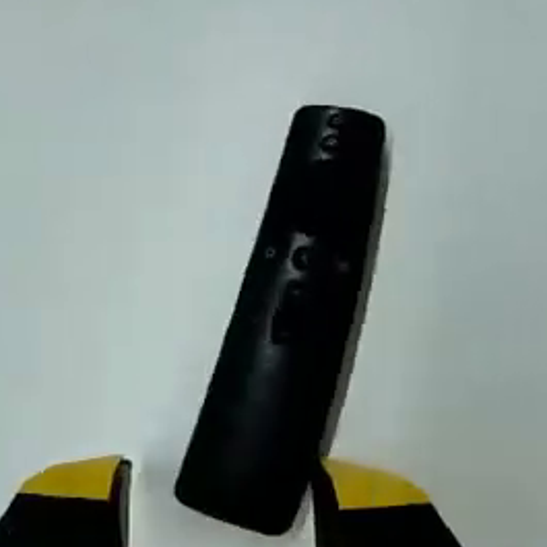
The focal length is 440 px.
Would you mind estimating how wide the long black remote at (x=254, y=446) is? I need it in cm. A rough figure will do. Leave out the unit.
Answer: 4
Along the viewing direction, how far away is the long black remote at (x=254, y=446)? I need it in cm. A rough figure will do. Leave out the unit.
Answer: 12
